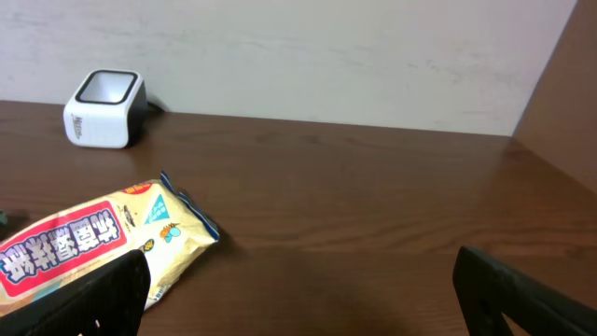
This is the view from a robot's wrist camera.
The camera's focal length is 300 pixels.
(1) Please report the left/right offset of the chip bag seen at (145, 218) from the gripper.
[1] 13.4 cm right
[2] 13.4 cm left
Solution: 2
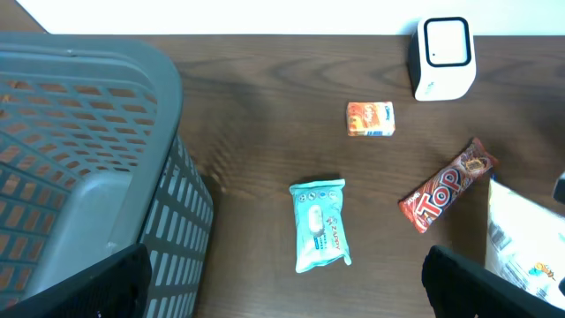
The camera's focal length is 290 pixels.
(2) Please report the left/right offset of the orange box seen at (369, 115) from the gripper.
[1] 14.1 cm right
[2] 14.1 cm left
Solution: 1
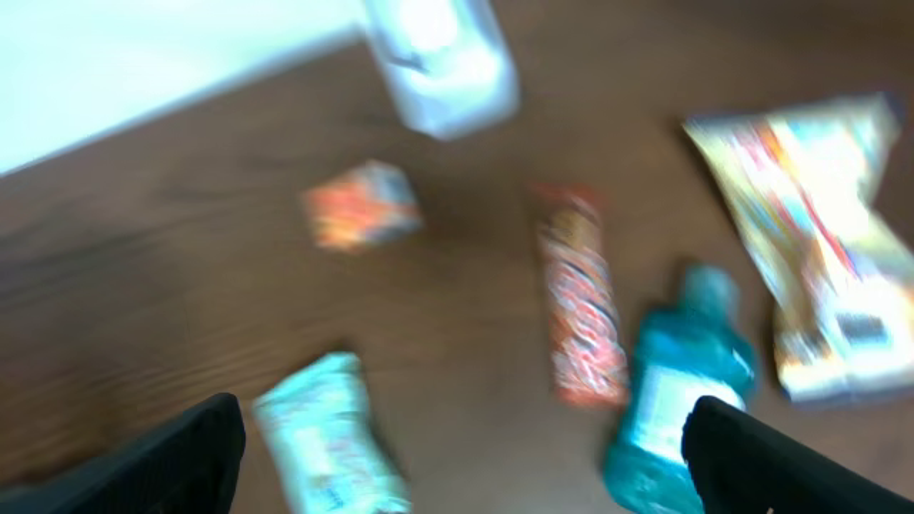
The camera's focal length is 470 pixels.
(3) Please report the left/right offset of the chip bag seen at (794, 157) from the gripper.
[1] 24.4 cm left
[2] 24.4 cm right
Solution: 2
